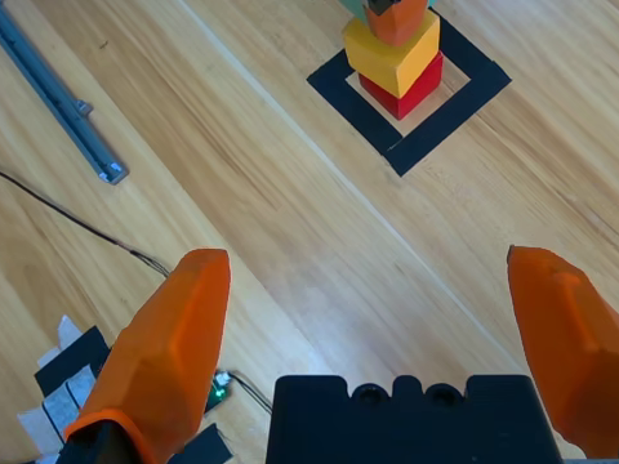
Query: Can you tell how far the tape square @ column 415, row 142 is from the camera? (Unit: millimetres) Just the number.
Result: 344
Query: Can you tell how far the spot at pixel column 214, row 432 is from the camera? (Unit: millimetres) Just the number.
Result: 334
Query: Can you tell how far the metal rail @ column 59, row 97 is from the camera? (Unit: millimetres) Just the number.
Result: 391
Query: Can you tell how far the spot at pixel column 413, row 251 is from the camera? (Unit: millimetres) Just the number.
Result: 330
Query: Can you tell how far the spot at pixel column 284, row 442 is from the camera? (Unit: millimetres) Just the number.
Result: 75
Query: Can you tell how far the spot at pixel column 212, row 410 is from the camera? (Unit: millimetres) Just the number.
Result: 338
